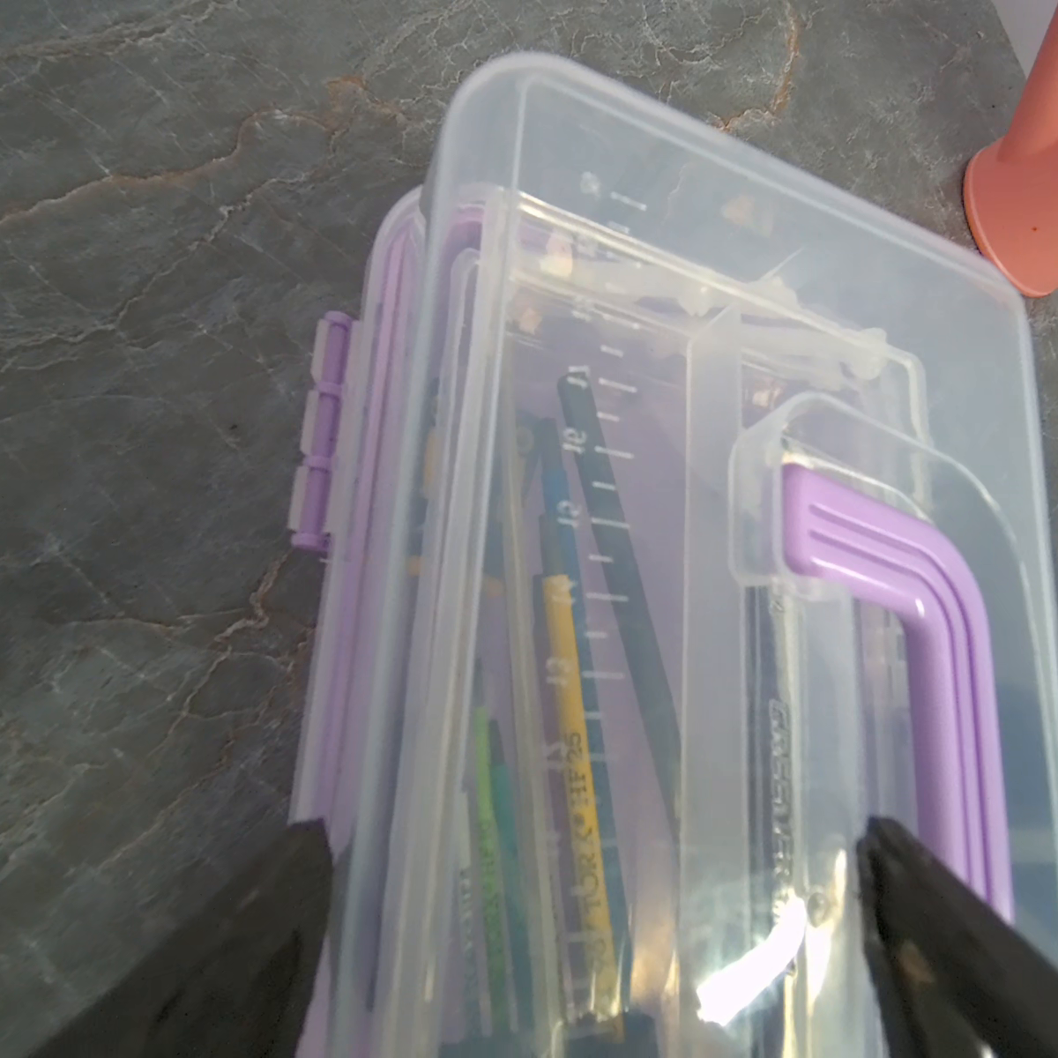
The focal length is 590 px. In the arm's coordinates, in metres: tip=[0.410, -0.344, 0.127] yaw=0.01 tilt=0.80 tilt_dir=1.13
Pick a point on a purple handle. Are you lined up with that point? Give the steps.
Purple handle: pixel (862, 545)
Where the gripper would land if it went straight down: (439, 762)
Gap right in the image ≈ 0.049 m
Gap up in the image ≈ 0.049 m
Image right, in the arm's axes = (cos(yaw), sin(yaw)) = (cos(0.01), sin(0.01)) = (1.000, 0.010)
Image up, in the arm's axes = (-sin(yaw), cos(yaw)) = (-0.010, 1.000)
Move = gap right · image right + gap up · image up = 0.049 · (1.000, 0.010) + 0.049 · (-0.010, 1.000) = (0.049, 0.049) m
Target = tip + move = (0.410, -0.344) + (0.049, 0.049) = (0.459, -0.295) m
Length of the move = √(0.049² + 0.049²) = 0.069 m
Lined up (within 0.02 m)? 0.069 ≥ 0.02, so no
